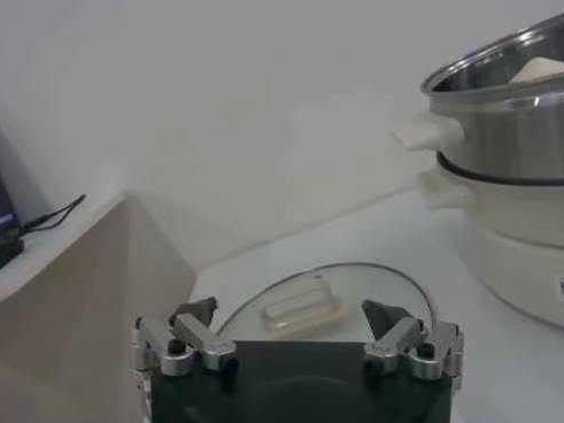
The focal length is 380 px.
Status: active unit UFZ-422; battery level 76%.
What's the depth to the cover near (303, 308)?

Depth: 41.7 cm.

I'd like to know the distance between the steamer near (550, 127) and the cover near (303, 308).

Straight line: 27.9 cm.

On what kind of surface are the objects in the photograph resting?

A plain white tabletop

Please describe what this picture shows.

A gripper is positioned before a clear lid with a cream handle, with a stacked metal and cream-coloured pot standing to the right on a white surface.

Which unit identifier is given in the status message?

UFZ-422

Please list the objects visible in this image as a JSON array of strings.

["stacked pot with a metal upper section", "clear lid with a cream handle", "robot gripper", "black cable"]

